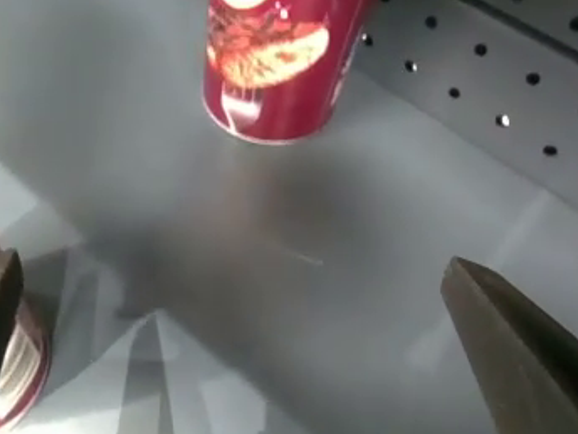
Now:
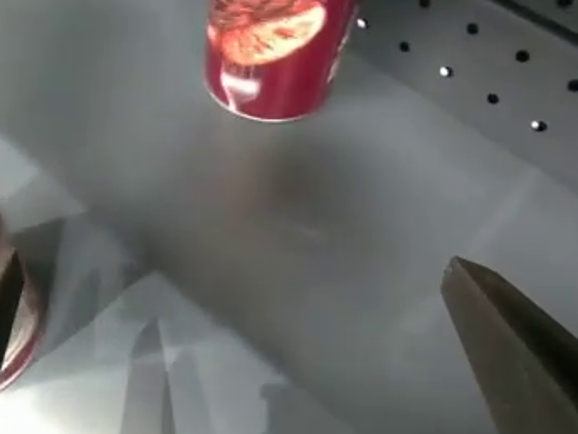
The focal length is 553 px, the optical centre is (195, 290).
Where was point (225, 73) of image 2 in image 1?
[226, 95]
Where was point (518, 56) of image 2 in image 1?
[529, 78]
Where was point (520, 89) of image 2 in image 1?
[530, 112]
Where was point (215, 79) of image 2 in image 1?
[216, 102]
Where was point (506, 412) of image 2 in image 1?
on the gripper
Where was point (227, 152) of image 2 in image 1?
[229, 175]
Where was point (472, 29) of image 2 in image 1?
[481, 50]
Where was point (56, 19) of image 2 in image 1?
[53, 36]
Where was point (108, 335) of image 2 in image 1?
[108, 370]
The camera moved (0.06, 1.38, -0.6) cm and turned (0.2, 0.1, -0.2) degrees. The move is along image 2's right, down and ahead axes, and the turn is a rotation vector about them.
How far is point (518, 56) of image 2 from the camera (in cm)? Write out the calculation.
In image 1: (529, 78)
Lens distortion: small
Without the rotation = (529, 78) rotated by (-0.2, -0.1, 0.2) degrees = (528, 82)
Disparity in y = 82 - 56 = 26 px
Pixels from centre = 82 - 290 = -208 px
Depth = (focal length * move down - pixels from centre * move ahead) / disparity = (553 * 1.38 - (-208) * (-0.6)) / 26 = (763.14 - 124.8) / 26 = 638.34 / 26 = 24.6 cm
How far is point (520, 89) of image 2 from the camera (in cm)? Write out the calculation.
In image 1: (530, 112)
Lens distortion: small
Without the rotation = (530, 112) rotated by (-0.2, -0.1, 0.2) degrees = (529, 115)
Disparity in y = 115 - 89 = 26 px
Pixels from centre = 115 - 290 = -175 px
Depth = (focal length * move down - pixels from centre * move ahead) / disparity = (553 * 1.38 - (-175) * (-0.6)) / 26 = (763.14 - 105) / 26 = 658.14 / 26 = 25.3 cm
